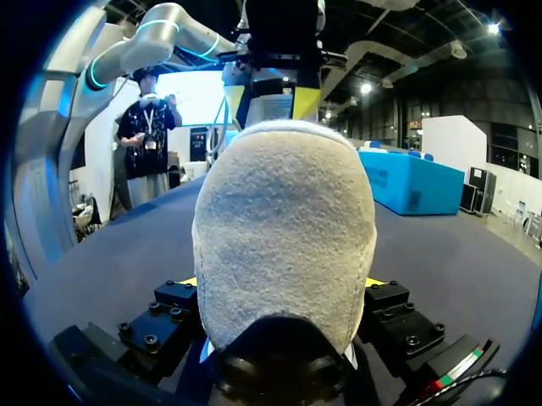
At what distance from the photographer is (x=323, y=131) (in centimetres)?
6.0

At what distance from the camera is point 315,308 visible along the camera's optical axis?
0.050 meters

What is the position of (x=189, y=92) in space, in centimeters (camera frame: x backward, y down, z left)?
(-140.1, -122.0, 98.6)

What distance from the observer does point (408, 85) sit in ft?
12.755

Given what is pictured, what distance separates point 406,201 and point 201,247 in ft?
1.395

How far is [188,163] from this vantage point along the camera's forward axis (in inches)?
158.82

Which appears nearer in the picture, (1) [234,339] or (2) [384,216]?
(1) [234,339]

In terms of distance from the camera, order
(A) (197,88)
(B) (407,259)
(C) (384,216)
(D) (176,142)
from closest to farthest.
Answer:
(B) (407,259) < (C) (384,216) < (A) (197,88) < (D) (176,142)

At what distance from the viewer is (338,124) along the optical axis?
6.107 metres

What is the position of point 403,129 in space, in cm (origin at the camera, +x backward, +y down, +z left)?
(-495.7, -285.9, -441.2)

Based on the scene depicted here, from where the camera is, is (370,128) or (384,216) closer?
(384,216)

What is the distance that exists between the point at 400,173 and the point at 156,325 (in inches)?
18.16

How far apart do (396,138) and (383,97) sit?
1734 millimetres

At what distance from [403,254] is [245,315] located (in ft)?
0.778

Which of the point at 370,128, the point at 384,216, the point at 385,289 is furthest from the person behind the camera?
the point at 370,128

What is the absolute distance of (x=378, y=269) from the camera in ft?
0.577

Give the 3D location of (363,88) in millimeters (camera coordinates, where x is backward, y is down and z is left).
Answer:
(-5102, -4518, -3056)

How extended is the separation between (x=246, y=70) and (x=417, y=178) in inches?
15.74

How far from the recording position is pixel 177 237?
0.227 metres

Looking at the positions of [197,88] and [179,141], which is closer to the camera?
[197,88]

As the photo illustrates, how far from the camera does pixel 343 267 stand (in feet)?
0.177

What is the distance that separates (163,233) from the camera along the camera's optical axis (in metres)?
0.230

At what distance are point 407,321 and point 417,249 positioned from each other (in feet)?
0.729
